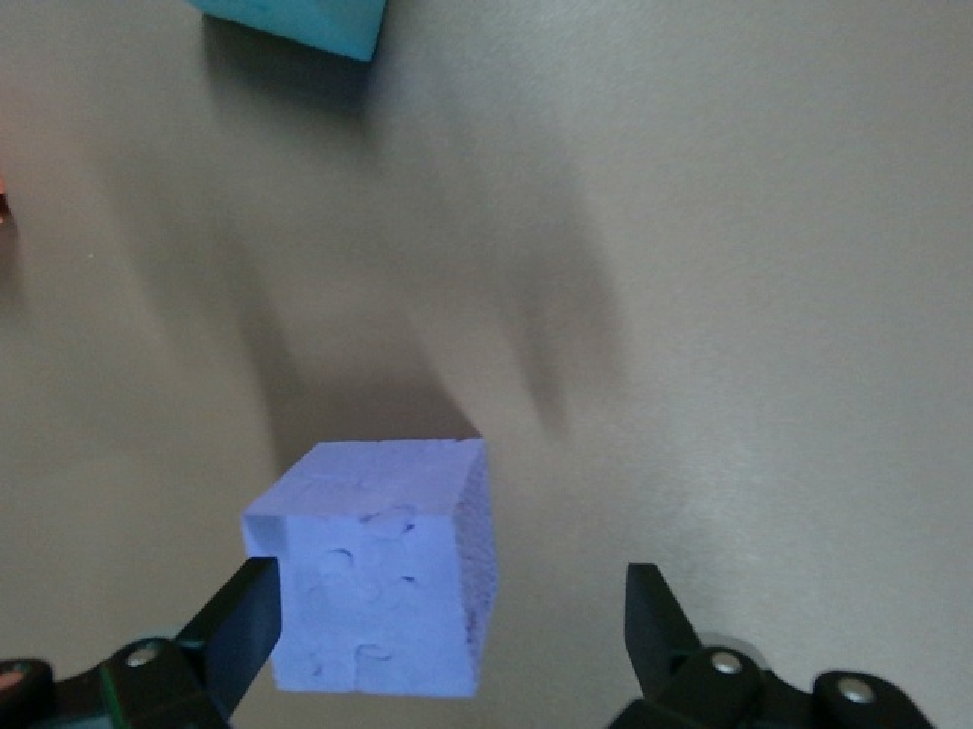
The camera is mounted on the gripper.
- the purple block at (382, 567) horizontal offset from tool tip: left: 2.0 cm
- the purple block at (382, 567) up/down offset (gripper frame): up: 0.8 cm
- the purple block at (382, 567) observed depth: 16.3 cm
